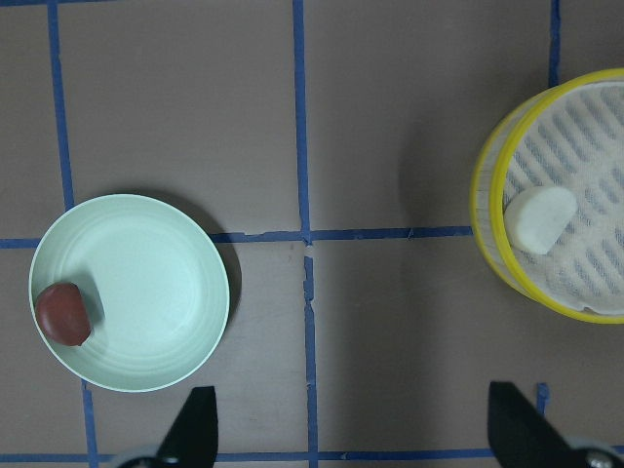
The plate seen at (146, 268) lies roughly 35.8 cm from the fingertips.
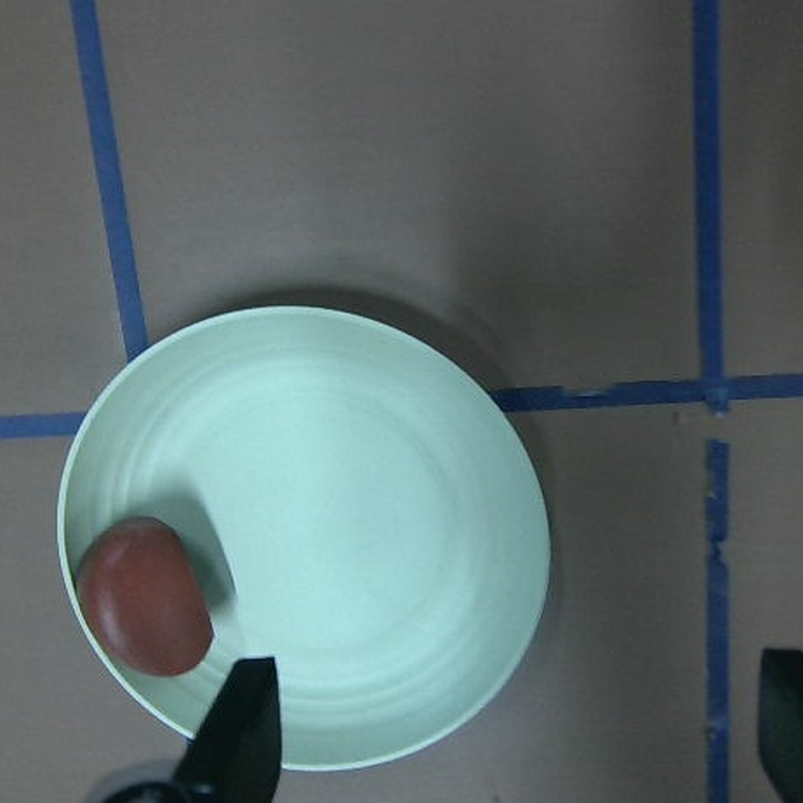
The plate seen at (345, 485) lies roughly 19.6 cm from the fingertips.
